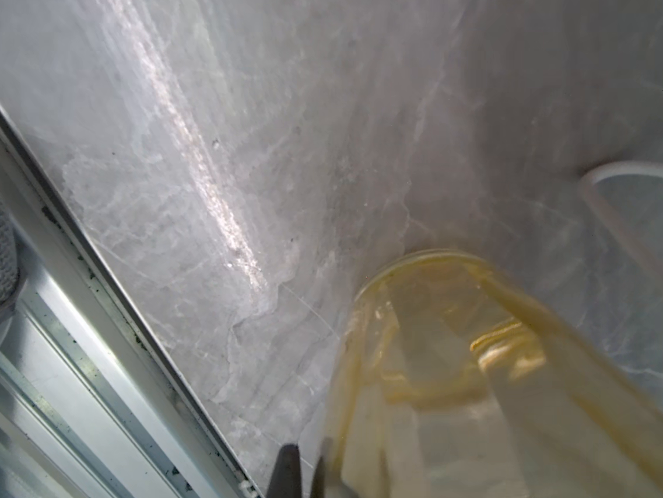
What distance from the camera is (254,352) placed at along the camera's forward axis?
0.514 feet

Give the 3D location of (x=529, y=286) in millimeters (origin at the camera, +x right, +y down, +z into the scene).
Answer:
(75, 13, 150)

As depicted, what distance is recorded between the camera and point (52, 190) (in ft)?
0.432

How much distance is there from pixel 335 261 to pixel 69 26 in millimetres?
100

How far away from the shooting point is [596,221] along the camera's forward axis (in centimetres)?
13.9

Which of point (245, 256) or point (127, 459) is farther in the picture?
point (127, 459)

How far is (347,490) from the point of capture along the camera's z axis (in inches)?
2.97

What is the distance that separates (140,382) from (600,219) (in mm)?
187

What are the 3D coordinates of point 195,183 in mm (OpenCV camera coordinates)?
(-44, -20, 124)

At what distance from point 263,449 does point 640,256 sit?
0.171m

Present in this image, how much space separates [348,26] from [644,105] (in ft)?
0.306

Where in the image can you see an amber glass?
[493,417]

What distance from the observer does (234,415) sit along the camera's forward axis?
6.75 inches

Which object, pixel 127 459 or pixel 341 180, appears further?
pixel 127 459

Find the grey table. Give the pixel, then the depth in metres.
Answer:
(202,113), 0.115 metres

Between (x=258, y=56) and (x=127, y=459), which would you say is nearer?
(x=258, y=56)

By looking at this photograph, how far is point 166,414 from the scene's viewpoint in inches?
6.92

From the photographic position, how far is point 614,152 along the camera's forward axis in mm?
128

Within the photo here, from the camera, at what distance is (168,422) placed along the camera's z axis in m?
0.178
